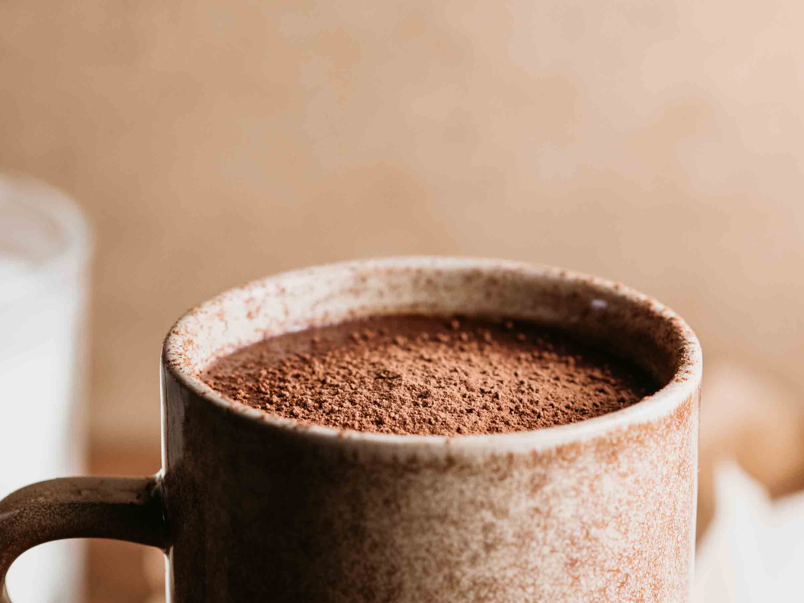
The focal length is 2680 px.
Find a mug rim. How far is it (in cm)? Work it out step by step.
Position in the image: (422, 441)
Edges: (169, 346), (698, 372)
Apparent size = √((698 − 169)² + (372 − 346)²) = 530 px
Actual size ≈ 7.9 cm
Depth = focal length × actual size ÷ apparent size = 2680 × 7.9 ÷ 530 = 39.9 cm
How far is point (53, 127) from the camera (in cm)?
64.9
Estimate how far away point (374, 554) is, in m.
0.386
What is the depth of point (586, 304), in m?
0.438
